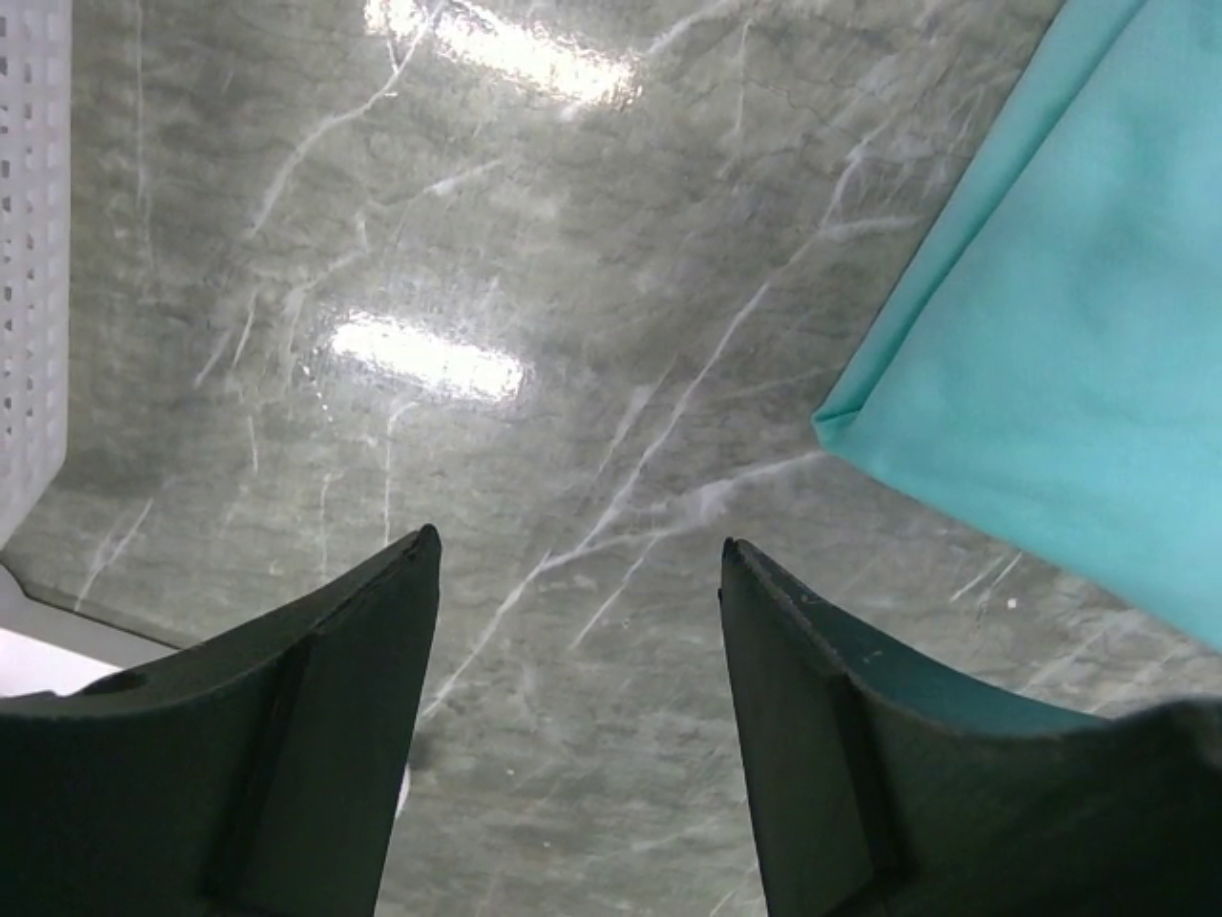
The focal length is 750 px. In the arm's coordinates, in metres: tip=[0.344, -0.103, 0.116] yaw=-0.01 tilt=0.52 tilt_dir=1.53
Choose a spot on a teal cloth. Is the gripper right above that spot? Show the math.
Teal cloth: pixel (1028, 390)
Spot straight below the gripper: (588, 403)
Offset right in the image ≈ 0.130 m
Offset up in the image ≈ 0.013 m
Image right, in the arm's axes = (cos(yaw), sin(yaw)) = (cos(-0.01), sin(-0.01)) = (1.000, -0.010)
Image up, in the arm's axes = (-sin(yaw), cos(yaw)) = (0.010, 1.000)
Move = offset right · image right + offset up · image up = 0.130 · (1.000, -0.010) + 0.013 · (0.010, 1.000) = (0.130, 0.012) m
Goal = tip + move = (0.344, -0.103) + (0.130, 0.012) = (0.474, -0.091) m
Distance to move = √(0.130² + 0.012²) = 0.131 m
Lined up (within 0.02 m)? 0.131 ≥ 0.02, so no
